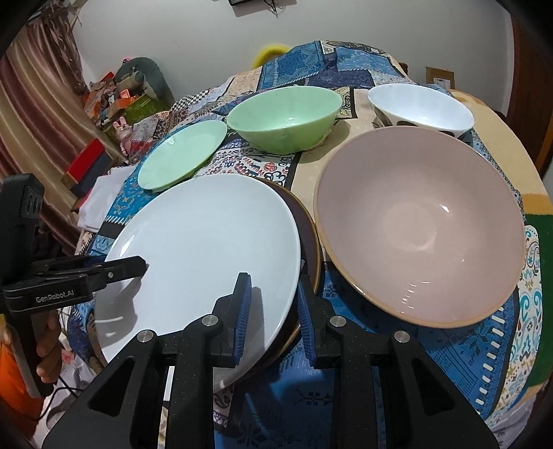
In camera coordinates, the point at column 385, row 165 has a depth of 0.15 m.
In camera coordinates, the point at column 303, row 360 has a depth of 0.11 m.
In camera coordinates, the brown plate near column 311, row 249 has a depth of 0.14 m.
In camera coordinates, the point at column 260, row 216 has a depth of 0.16 m.
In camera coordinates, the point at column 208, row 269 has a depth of 0.16 m.
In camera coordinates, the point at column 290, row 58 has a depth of 0.59 m.
